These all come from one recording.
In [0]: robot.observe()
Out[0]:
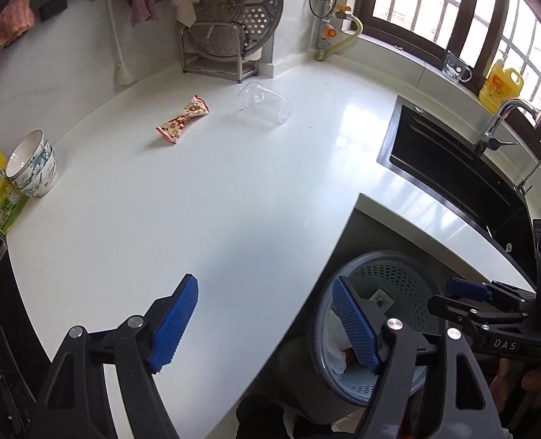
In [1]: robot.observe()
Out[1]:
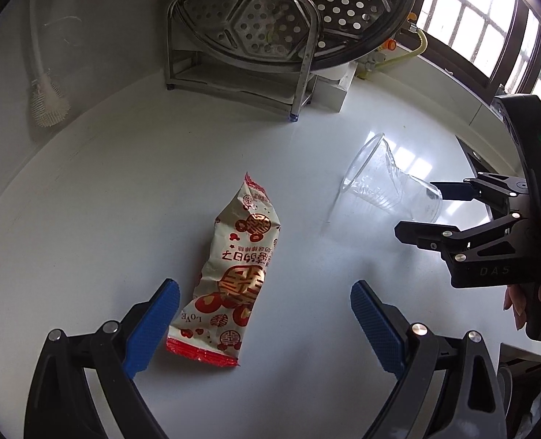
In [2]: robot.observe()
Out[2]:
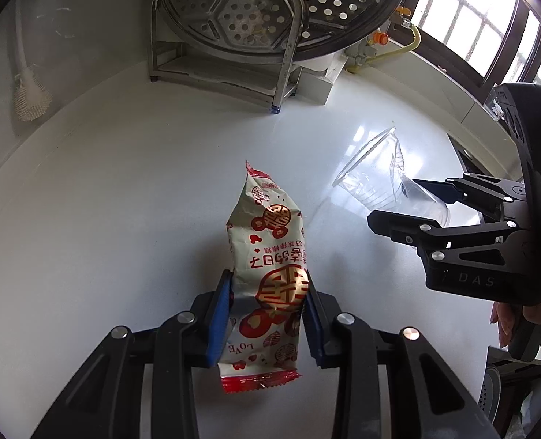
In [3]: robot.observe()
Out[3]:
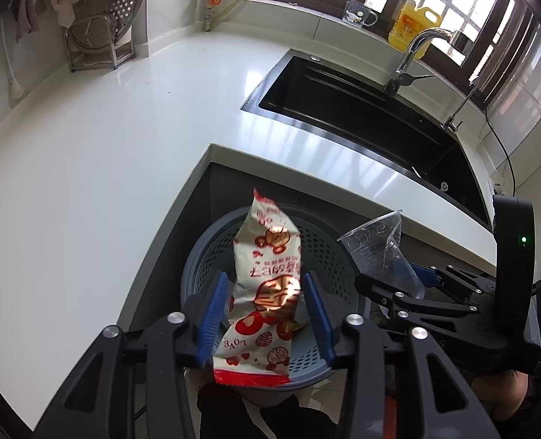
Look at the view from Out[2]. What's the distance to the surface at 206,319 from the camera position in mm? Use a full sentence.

The camera's distance to the surface at 206,319 comes out to 75 millimeters.

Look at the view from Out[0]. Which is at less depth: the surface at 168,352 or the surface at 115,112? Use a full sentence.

Between the surface at 168,352 and the surface at 115,112, the lens is nearest to the surface at 168,352.

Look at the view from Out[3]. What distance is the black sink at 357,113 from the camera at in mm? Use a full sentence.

The camera sees the black sink at 357,113 at a depth of 628 millimeters.

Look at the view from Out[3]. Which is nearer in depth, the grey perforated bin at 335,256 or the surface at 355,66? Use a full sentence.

Measured from the camera, the closer of the grey perforated bin at 335,256 and the surface at 355,66 is the grey perforated bin at 335,256.

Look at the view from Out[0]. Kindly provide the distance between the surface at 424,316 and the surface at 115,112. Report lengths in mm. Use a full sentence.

The vector from the surface at 424,316 to the surface at 115,112 has a length of 844 millimeters.

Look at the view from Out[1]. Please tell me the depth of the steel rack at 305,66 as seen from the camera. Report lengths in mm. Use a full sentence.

The z-distance from the camera to the steel rack at 305,66 is 211 millimeters.

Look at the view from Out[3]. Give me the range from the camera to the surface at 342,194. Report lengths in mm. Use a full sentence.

The camera's distance to the surface at 342,194 comes out to 300 millimeters.

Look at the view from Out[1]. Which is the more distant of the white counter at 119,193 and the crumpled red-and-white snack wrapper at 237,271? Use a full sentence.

Between the white counter at 119,193 and the crumpled red-and-white snack wrapper at 237,271, the greater distance from the camera belongs to the white counter.

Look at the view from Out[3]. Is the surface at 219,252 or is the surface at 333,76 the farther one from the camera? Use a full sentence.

Of the surface at 219,252 and the surface at 333,76, the one with the larger depth is the surface at 333,76.

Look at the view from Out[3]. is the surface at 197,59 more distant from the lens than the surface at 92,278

Yes.

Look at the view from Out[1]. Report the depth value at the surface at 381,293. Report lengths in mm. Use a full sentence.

The distance between the lens and the surface at 381,293 is 156 millimeters.

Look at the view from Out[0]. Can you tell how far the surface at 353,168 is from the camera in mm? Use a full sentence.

The camera sees the surface at 353,168 at a depth of 353 millimeters.

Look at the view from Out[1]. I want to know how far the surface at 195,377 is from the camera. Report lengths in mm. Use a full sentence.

The z-distance from the camera to the surface at 195,377 is 106 millimeters.

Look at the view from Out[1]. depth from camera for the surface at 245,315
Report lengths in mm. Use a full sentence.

By my estimate, the surface at 245,315 is 114 millimeters from the camera.

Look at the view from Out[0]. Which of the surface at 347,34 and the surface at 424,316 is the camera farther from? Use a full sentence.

As for the surface at 347,34 and the surface at 424,316, the farther away is the surface at 347,34.

